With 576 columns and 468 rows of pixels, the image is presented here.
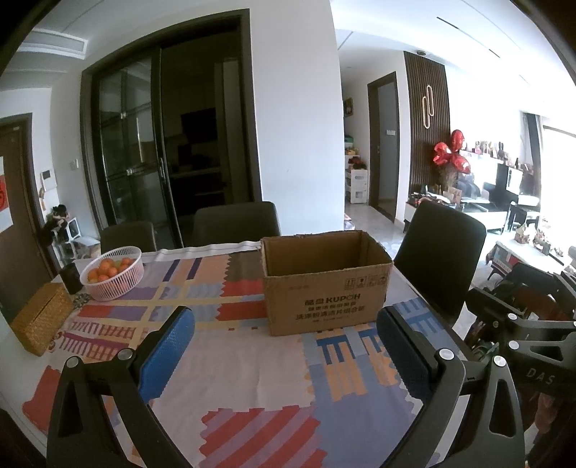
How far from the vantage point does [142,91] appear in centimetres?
114.9

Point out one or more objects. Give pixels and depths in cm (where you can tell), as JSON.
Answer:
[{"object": "woven tissue box", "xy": [41, 319]}, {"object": "open brown cardboard box", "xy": [325, 288], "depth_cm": 36.2}]

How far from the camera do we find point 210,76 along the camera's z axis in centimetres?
127.6

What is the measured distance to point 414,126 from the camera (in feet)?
6.45

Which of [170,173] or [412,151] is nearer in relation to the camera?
[170,173]

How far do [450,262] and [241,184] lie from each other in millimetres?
1450

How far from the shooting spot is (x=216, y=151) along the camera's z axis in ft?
5.16

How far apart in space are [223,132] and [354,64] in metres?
2.57

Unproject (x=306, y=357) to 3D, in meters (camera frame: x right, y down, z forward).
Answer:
(0.039, 0.205, 0.365)

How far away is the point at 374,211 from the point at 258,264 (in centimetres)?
309.5

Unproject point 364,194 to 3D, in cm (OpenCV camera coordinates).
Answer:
(138.7, -87.9, 362.4)

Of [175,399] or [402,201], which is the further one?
[402,201]

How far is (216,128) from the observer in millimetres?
1488

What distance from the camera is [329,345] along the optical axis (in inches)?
15.17

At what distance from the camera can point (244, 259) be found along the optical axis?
709 mm

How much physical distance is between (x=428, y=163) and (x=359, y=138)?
5.645 ft

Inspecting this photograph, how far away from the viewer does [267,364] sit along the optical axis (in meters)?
0.35

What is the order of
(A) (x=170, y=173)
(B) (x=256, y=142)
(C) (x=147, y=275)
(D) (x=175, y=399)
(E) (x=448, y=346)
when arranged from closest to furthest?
(D) (x=175, y=399) < (E) (x=448, y=346) < (C) (x=147, y=275) < (B) (x=256, y=142) < (A) (x=170, y=173)
